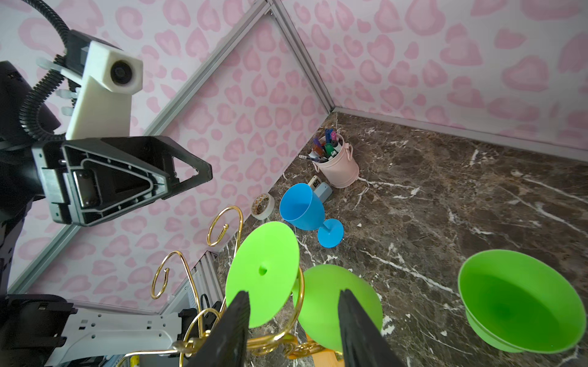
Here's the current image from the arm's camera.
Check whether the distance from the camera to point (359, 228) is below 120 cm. Yes.
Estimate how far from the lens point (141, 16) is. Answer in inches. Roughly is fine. 19 in.
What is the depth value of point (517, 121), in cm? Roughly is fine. 40 cm.
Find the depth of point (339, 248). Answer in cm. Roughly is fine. 50 cm.
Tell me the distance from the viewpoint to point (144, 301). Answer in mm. 747 mm.
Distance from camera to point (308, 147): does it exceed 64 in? No.
